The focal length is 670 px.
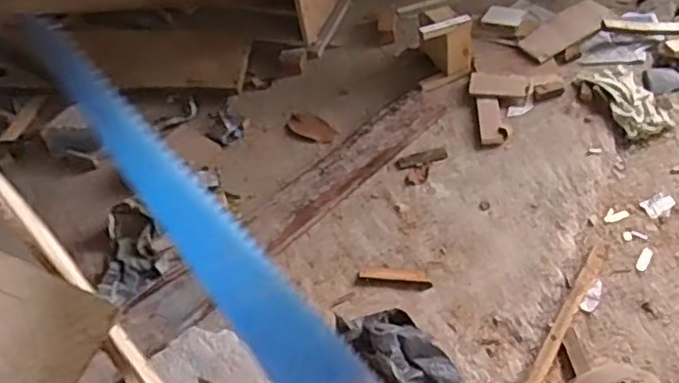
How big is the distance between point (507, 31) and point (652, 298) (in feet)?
2.639

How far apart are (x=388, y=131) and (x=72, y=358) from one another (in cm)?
110.7

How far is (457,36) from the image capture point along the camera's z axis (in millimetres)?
1522

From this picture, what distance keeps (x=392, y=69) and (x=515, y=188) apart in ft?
1.558

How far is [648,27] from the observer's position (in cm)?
157.7

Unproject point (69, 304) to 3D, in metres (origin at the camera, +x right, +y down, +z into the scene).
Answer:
(-0.159, 0.068, 0.431)

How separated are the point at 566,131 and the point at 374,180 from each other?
0.444 metres

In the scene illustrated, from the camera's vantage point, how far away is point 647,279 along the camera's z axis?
1203mm

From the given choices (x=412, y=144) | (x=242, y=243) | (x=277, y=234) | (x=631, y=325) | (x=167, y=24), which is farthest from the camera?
(x=167, y=24)

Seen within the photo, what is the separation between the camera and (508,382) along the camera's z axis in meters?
1.092

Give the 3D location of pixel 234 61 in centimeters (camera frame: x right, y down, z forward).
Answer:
(-25.0, -31.8, 168.4)

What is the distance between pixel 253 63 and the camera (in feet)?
5.563

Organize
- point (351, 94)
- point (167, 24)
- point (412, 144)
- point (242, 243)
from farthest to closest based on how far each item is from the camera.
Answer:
point (167, 24)
point (351, 94)
point (412, 144)
point (242, 243)

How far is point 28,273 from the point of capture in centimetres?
42.7

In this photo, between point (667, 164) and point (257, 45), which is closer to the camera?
point (667, 164)

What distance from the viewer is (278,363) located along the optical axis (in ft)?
1.255

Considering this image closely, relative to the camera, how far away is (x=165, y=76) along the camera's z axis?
1.650 m

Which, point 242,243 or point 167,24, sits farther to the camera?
point 167,24

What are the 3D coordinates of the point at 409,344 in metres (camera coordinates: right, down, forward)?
(0.110, 0.234, 1.019)

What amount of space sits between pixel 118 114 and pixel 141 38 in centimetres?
138.2

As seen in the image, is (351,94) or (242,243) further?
(351,94)

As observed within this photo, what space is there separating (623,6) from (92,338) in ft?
5.445

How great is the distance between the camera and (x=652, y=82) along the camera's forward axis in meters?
1.509
